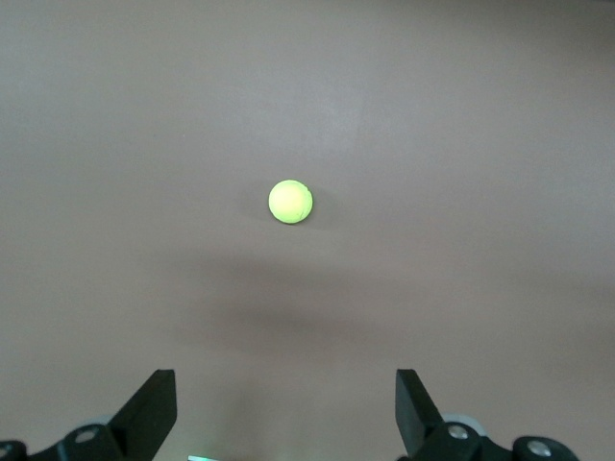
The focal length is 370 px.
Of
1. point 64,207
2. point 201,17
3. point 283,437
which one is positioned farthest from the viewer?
point 283,437

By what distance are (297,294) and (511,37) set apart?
20.18 inches

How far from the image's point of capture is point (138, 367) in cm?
64.2

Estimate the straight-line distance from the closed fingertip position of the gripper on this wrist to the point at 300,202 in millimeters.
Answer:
408

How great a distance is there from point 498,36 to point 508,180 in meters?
0.214

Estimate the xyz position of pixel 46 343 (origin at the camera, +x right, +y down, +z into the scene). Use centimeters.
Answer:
(-45.6, 18.8, 63.8)

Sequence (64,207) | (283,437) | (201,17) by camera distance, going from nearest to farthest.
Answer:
(201,17)
(64,207)
(283,437)

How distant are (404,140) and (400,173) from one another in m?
0.050

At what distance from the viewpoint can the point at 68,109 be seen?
0.578 metres

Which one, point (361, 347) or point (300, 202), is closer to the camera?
point (300, 202)

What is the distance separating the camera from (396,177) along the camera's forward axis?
1.923 feet

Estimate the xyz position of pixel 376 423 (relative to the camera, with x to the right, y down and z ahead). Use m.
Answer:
(0.115, 0.331, 0.650)

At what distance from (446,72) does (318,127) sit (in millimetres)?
210

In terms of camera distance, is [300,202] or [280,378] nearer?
[300,202]

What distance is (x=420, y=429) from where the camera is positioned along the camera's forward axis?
0.117 meters

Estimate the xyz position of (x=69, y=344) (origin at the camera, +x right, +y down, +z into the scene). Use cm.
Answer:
(-41.6, 18.9, 63.7)

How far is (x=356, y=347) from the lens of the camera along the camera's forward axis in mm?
629

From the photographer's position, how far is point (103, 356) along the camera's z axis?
640 mm

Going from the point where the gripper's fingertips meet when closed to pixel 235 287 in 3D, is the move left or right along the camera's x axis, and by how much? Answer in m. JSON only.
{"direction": "left", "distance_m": 0.113}

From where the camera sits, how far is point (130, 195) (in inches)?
23.51

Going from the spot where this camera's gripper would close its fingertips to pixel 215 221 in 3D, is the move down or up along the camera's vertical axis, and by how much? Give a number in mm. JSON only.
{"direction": "up", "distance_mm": 84}

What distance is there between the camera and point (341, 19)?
21.70 inches

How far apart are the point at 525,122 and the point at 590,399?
48.5 cm

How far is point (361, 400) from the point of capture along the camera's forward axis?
64.4cm

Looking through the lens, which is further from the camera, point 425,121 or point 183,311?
point 183,311

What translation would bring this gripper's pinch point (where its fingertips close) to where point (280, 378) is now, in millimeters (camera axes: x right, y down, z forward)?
(-42, 186, 476)

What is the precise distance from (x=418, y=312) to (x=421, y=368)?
100 millimetres
